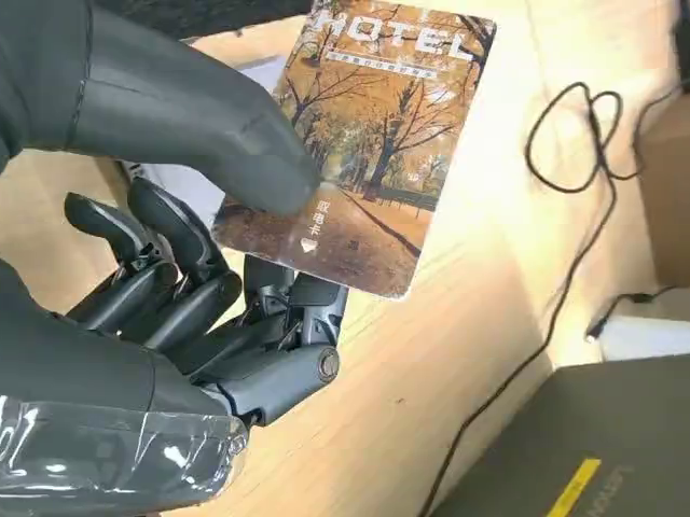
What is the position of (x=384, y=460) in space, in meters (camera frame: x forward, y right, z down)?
(0.375, 0.031, 0.162)

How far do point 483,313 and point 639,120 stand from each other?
0.41m

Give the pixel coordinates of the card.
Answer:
(375, 130)

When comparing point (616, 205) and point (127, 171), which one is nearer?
point (127, 171)

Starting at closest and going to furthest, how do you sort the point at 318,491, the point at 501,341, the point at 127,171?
the point at 127,171 → the point at 318,491 → the point at 501,341

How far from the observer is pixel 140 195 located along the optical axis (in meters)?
0.14

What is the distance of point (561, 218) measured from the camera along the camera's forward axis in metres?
0.53

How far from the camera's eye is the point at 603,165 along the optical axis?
1.913 ft

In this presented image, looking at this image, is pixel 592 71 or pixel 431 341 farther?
pixel 592 71

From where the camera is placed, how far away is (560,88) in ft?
1.68

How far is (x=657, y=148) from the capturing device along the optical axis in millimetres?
629

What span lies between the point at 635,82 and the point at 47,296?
2.335 feet

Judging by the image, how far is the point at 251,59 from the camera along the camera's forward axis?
0.911ft

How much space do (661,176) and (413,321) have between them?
0.46 meters

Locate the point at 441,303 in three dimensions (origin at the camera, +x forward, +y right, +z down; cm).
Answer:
(40.8, 8.1, 3.8)

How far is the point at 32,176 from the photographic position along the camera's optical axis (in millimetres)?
206

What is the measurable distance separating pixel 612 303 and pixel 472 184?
33.0cm

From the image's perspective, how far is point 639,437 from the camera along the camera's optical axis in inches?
13.94
